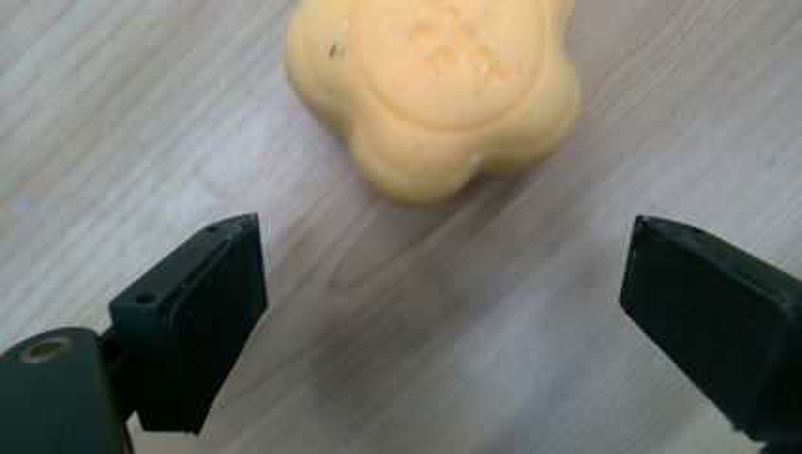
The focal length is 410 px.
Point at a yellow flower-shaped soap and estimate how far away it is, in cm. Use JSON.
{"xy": [437, 78], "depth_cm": 7.5}
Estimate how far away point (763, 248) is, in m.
0.120
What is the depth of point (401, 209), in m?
0.114
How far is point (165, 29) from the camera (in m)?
0.108
